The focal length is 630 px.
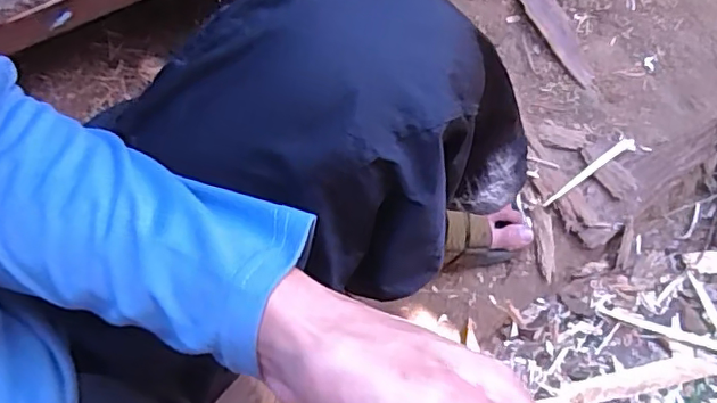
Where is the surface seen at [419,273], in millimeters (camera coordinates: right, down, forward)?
(34, 39, 355)

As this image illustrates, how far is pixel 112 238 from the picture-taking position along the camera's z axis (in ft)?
0.99

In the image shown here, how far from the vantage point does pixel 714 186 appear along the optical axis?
0.85 m

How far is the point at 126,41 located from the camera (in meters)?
0.77

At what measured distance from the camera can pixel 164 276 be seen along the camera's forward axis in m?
0.29

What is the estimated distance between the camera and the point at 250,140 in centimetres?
30.4

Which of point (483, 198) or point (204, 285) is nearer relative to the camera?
point (204, 285)

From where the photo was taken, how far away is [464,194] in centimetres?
54.7

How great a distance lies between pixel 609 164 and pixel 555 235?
112 millimetres

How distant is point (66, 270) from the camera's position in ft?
1.02

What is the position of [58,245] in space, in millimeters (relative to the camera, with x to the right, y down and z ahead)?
(-140, 19, 312)

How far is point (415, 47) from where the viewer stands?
0.28m

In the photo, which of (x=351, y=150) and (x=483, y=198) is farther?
(x=483, y=198)

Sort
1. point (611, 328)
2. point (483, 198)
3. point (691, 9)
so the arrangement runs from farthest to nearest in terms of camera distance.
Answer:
1. point (691, 9)
2. point (611, 328)
3. point (483, 198)

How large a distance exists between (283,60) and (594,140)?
60.4 cm

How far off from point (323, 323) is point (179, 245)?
3.07 inches

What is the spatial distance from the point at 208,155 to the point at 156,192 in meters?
0.03

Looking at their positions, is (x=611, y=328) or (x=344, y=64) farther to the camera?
(x=611, y=328)

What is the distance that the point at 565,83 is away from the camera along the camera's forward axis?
82.7cm

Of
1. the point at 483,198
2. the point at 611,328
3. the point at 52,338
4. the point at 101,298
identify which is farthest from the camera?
the point at 611,328

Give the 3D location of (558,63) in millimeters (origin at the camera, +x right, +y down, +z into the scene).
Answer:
(274, -190, 836)

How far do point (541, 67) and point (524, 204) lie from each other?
20.4cm

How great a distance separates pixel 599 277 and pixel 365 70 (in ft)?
2.05
